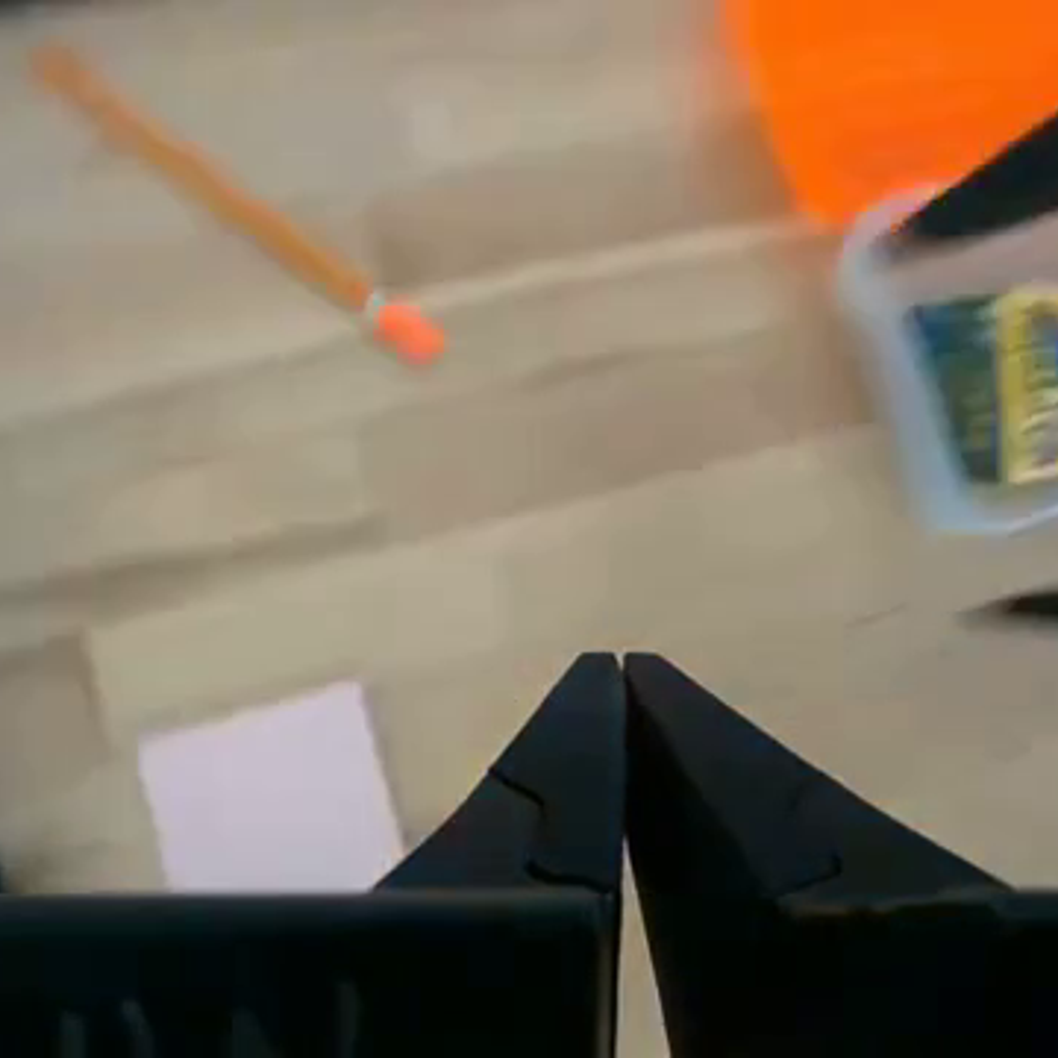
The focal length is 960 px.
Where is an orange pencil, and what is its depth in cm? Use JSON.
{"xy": [407, 333], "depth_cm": 36.2}
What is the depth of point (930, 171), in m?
0.41
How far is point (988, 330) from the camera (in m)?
0.35
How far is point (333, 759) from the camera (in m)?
0.33
